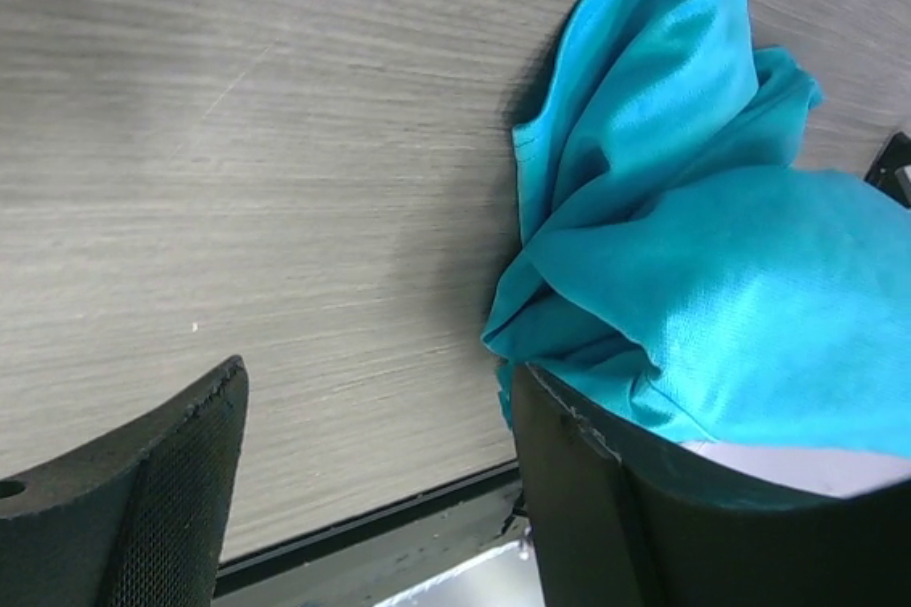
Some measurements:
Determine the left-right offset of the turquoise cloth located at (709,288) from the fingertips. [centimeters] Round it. right 12
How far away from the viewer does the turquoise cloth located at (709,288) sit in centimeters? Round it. 24
